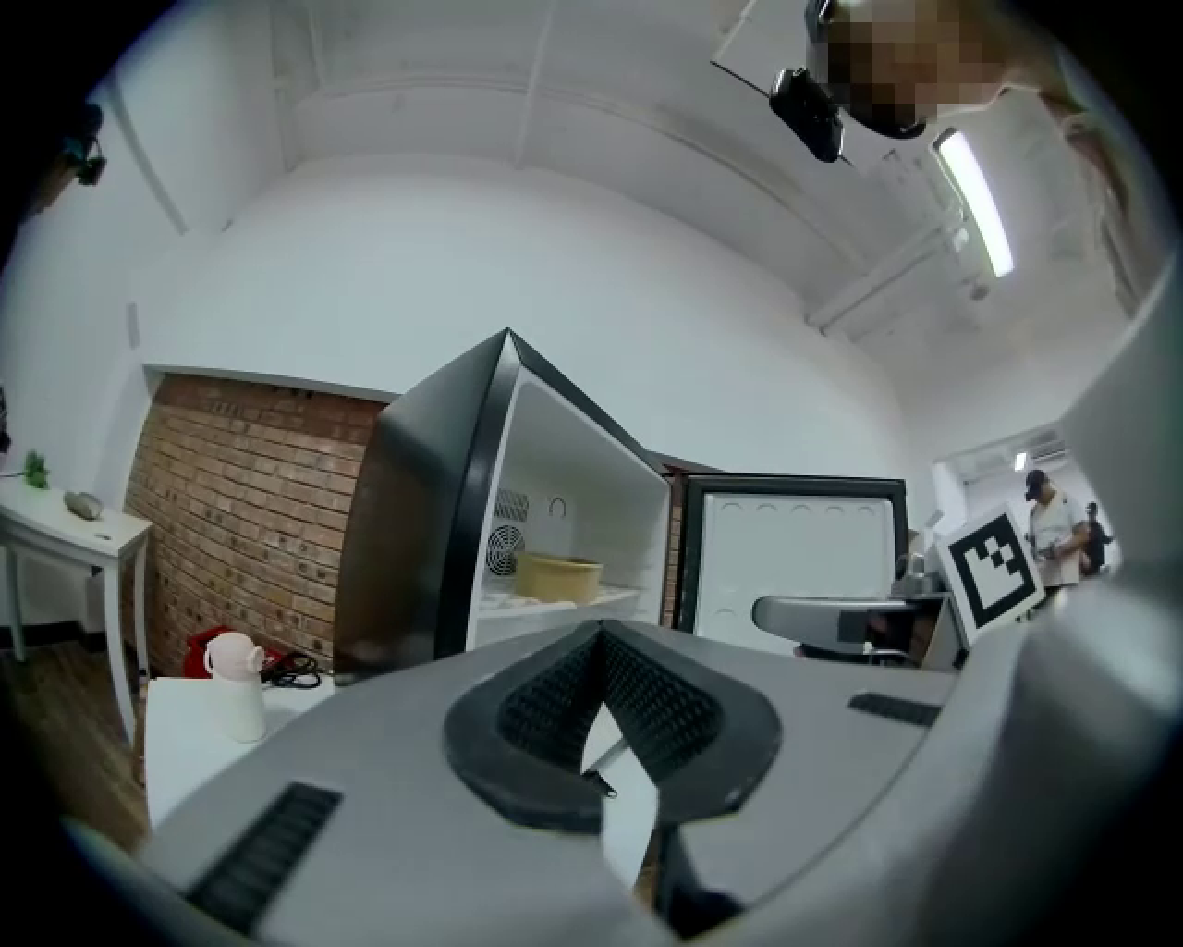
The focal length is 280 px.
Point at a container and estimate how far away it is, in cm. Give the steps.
Location: (557, 578)
Edge pixels: (515, 574), (600, 586)
Apparent size = sqrt((600 - 515)^2 + (586 - 574)^2) = 86 px
True size ≈ 10.5 cm
Distance from the camera = focal length * true size / apparent size = 280 * 10.5 / 86 = 34.2 cm
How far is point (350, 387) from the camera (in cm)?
69.7
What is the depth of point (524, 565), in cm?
32.1
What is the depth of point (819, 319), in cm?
154.5
